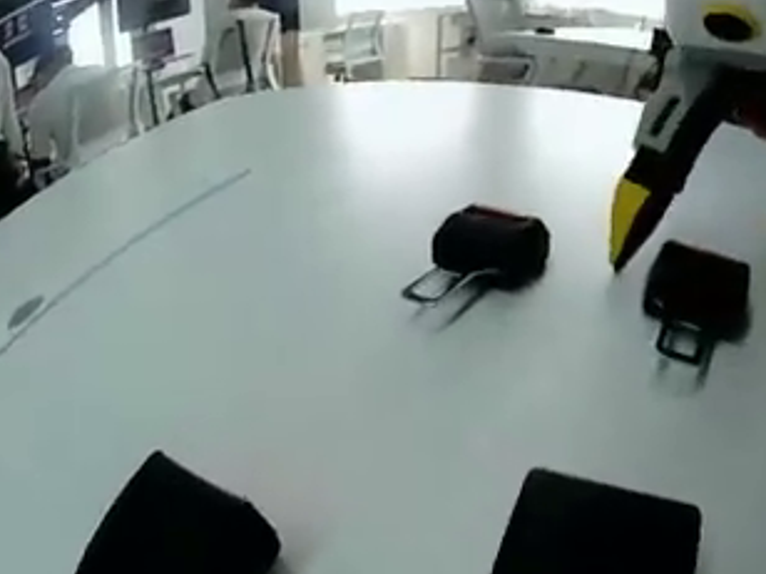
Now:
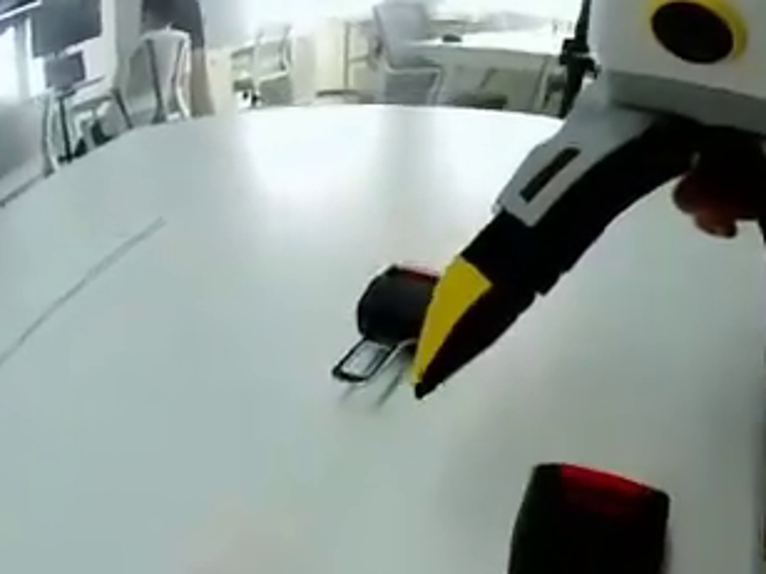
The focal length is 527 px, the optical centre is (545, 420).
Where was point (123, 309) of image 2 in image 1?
[203, 243]
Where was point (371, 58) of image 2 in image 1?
[464, 48]
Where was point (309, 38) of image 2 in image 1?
[402, 26]
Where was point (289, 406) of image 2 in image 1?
[359, 328]
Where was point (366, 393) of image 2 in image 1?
[437, 314]
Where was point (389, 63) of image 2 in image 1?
[481, 52]
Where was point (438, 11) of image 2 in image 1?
[531, 5]
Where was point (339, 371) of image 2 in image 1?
[410, 293]
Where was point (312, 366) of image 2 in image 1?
[383, 294]
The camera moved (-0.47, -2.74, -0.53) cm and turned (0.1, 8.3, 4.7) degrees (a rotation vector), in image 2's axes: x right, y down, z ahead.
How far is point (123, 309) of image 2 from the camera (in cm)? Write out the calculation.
Match in image 1: (203, 243)
Lens distortion: too large to triangulate
Depth ≈ 26.5 cm
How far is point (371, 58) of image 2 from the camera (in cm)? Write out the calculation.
Match in image 1: (464, 48)
Lens distortion: too large to triangulate
Depth ≈ 321.9 cm
